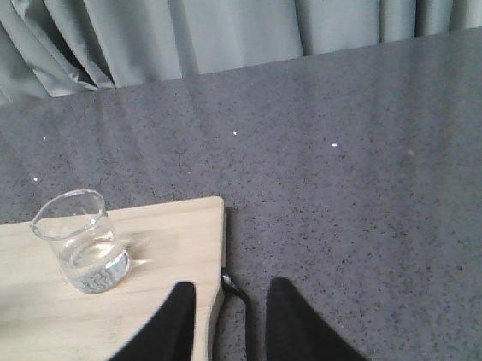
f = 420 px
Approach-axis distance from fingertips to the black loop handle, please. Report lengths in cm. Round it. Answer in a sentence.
Counting only the direction the gripper points, the black loop handle is ahead of the jaw tips by 15 centimeters.

